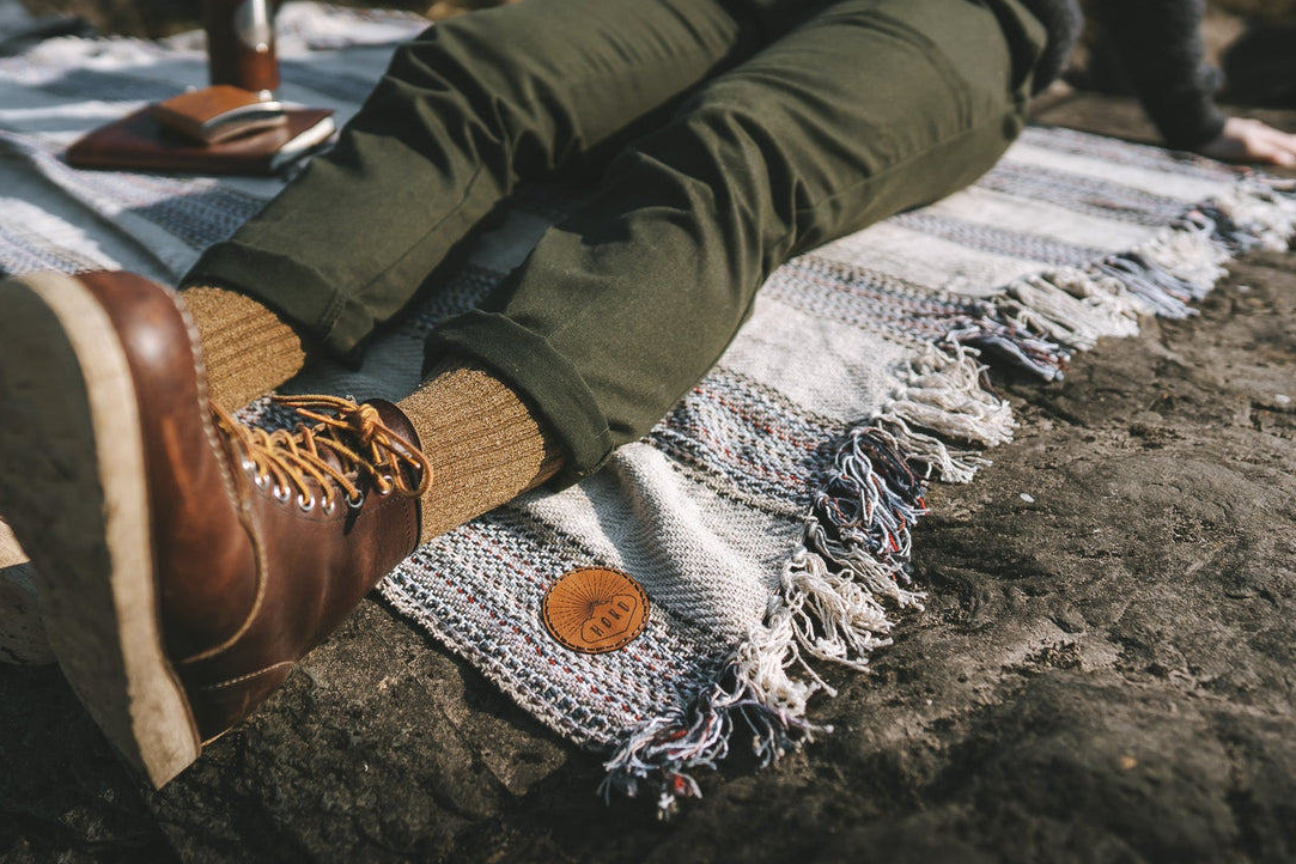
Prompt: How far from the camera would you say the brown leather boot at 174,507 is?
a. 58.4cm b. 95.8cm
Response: a

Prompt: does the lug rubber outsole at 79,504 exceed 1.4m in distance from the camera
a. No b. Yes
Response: a

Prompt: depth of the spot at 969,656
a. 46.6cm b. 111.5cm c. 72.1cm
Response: c

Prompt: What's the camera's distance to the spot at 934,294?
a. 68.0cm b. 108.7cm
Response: b

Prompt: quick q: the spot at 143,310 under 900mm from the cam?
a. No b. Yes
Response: b

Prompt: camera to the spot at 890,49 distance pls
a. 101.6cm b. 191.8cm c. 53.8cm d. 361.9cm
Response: a

